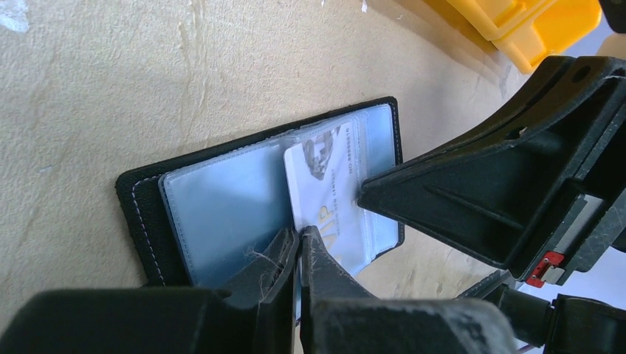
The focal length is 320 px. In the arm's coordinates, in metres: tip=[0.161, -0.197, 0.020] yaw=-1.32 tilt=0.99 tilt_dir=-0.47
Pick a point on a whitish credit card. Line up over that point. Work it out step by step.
Whitish credit card: at (325, 192)
Going straight down, the gripper lands at: (283, 227)
Gap right in the picture ≈ 0.017 m
Gap up in the picture ≈ 0.017 m
Picture right, in the arm's axes = (cos(yaw), sin(yaw)) = (cos(-1.32), sin(-1.32)) = (0.248, -0.969)
Picture up, in the arm's axes = (-sin(yaw), cos(yaw)) = (0.969, 0.248)
Move = gap right × picture right + gap up × picture up = 0.017 × (0.248, -0.969) + 0.017 × (0.969, 0.248) = (0.021, -0.012) m
Target = tip + move = (0.161, -0.197) + (0.021, -0.012) = (0.182, -0.209) m
Length of the move = √(0.021² + (-0.012)²) = 0.024 m
Lined up to begin with (within 0.02 m)? 0.024 ≥ 0.02, so no
